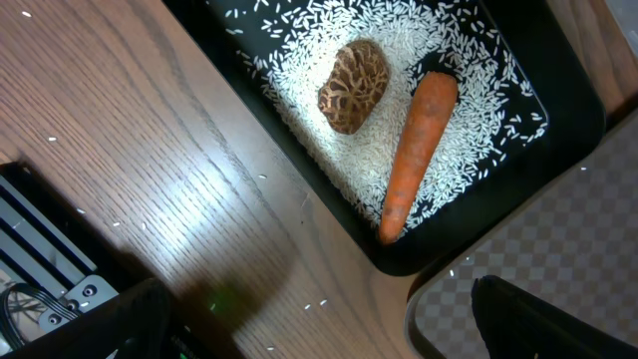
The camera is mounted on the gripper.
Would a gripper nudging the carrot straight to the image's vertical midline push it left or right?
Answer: left
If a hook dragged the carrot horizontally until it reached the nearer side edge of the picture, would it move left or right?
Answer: right
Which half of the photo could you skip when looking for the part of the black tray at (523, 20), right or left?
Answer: left
